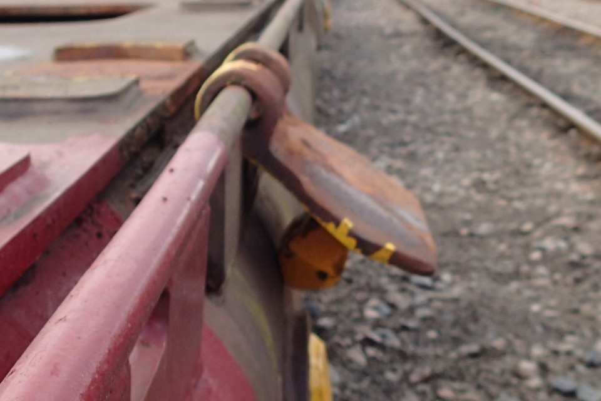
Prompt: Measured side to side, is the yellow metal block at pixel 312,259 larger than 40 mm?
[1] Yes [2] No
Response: 1

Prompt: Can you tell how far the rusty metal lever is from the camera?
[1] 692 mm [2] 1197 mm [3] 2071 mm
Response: 1

